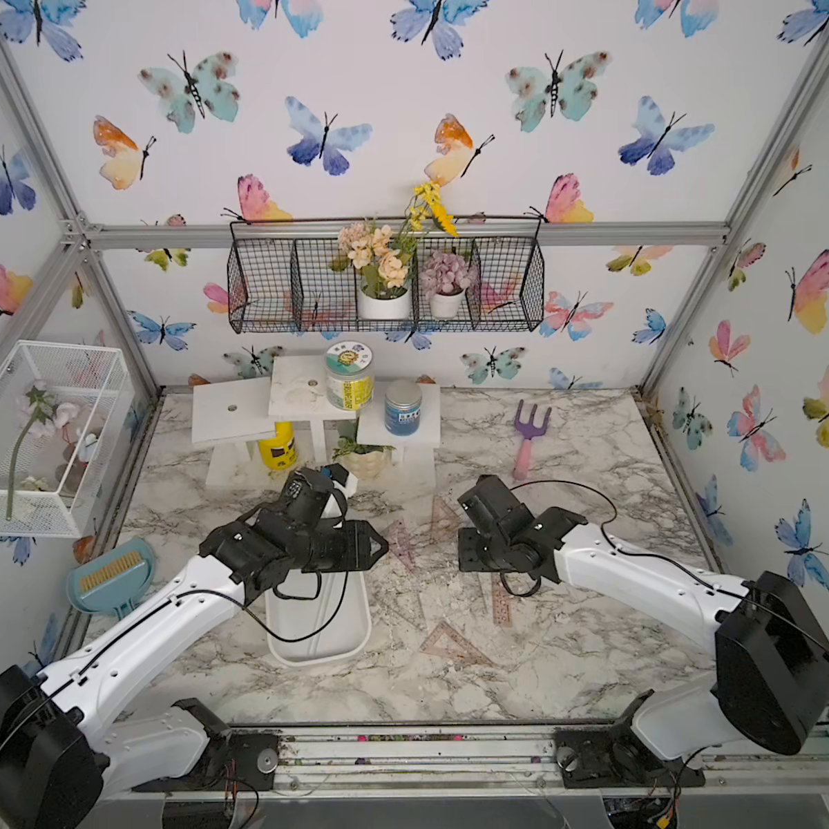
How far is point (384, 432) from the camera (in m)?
0.949
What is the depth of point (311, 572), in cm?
66.9
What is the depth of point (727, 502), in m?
1.034
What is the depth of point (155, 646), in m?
0.461
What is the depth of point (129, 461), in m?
1.164
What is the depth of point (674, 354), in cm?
116.3
